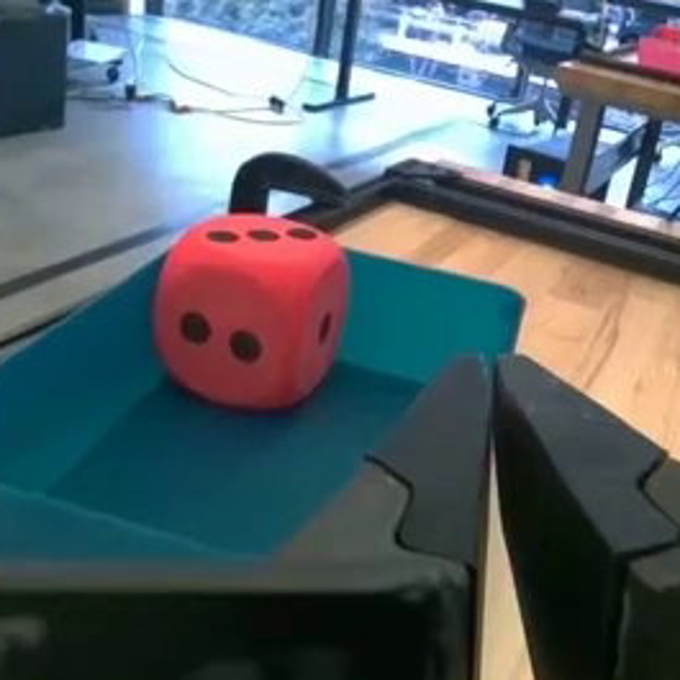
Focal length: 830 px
Q1. 6.6 centimeters of clearance, enough for the red die located at x=252, y=275? True or false?
A1. False.

Q2. Camera distance of the red die located at x=252, y=275 (cm)?
A2. Around 39.6 centimeters.

